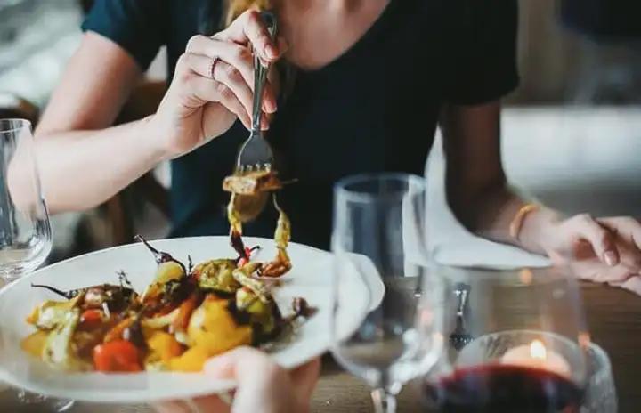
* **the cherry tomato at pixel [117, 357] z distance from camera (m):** 1.1
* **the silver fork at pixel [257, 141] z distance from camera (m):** 1.4
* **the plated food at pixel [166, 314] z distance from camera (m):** 1.2
